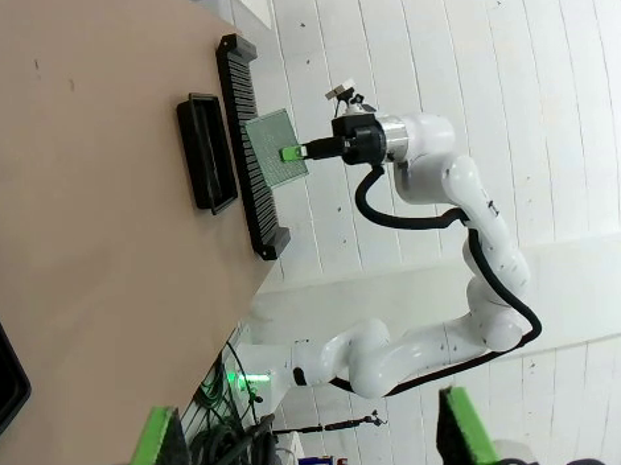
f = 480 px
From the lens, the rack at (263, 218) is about 40 inches away.
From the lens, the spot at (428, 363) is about 42 inches away.
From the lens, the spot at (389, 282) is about 85 inches away.
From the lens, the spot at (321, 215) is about 86 inches away.
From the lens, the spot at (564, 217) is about 77 inches away.
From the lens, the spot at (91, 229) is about 17 inches away.
